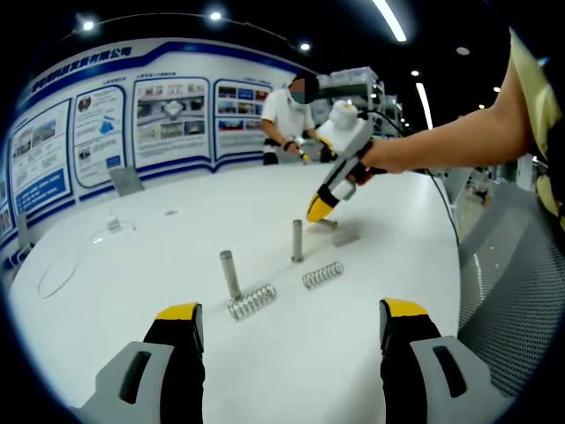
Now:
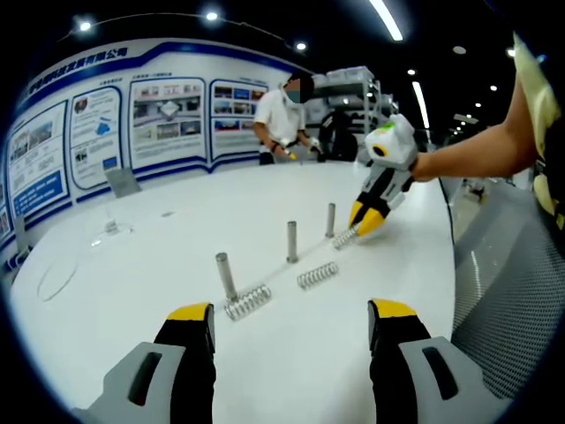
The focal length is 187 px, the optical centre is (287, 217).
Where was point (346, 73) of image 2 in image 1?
[350, 74]
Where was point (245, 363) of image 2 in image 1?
[249, 363]
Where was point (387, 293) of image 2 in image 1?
[395, 293]
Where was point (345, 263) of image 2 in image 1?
[351, 263]
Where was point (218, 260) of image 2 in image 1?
[222, 257]
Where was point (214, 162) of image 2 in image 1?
[217, 161]
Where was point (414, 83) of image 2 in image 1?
[418, 84]
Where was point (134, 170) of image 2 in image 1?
[138, 168]
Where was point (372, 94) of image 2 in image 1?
[376, 95]
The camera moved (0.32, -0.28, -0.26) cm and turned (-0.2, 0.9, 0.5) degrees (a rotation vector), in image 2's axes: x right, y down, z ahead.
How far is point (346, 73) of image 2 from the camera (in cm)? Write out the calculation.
Same point in image 1: (350, 74)
Lens distortion: too large to triangulate
Depth by eye ≈ 188.9 cm
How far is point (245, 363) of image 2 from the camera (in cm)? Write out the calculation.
Same point in image 1: (249, 363)
Lens distortion: too large to triangulate
Depth by eye ≈ 11.7 cm
